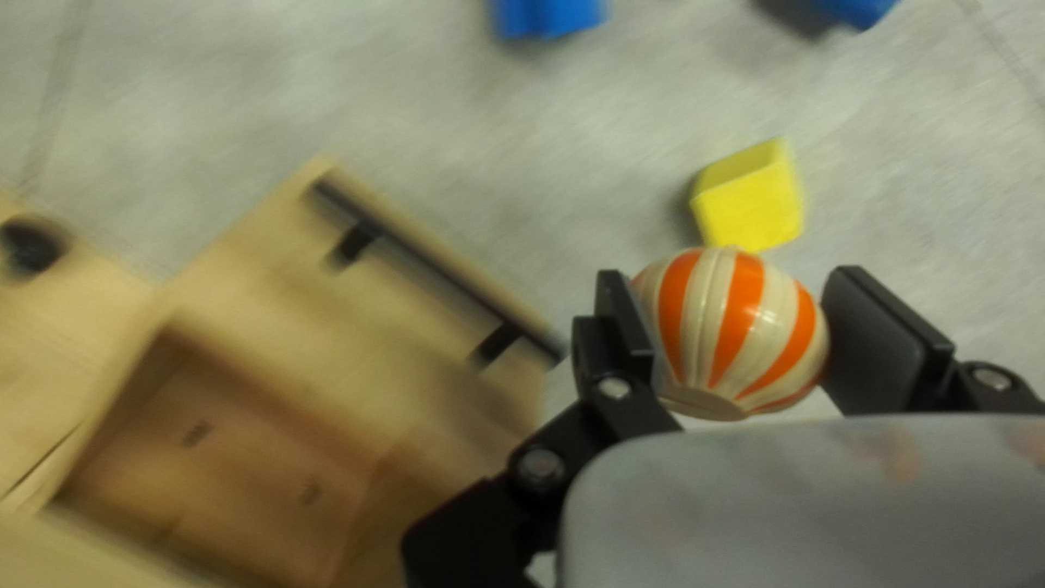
The orange-striped egg near (735, 315) and the yellow textured toy near (745, 203) are 14.2 centimeters apart.
For the orange-striped egg versus the yellow textured toy, closer to the camera is the orange-striped egg.
The estimated width of the yellow textured toy is 4.6 centimeters.
